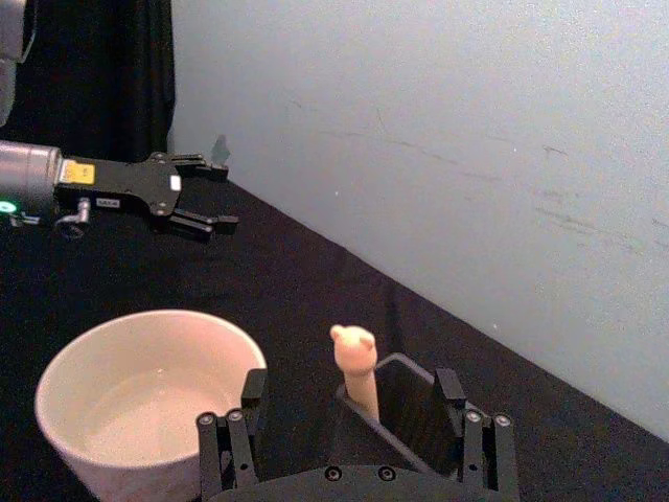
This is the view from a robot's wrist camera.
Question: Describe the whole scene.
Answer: A robot gripper's view shows a white bowl and a small dark open container on a black surface, with a pale, animal-headed stick standing at the container's corner. Another robot arm with a black two-fingered gripper reaches in from the left. A scuffed, light grey-blue wall runs along the right side, and a dark curtain hangs at the back left.

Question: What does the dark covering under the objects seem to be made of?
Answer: Black cloth

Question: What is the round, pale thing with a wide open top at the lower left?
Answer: It is a white bowl.

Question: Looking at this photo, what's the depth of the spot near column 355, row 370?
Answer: approx. 177 mm

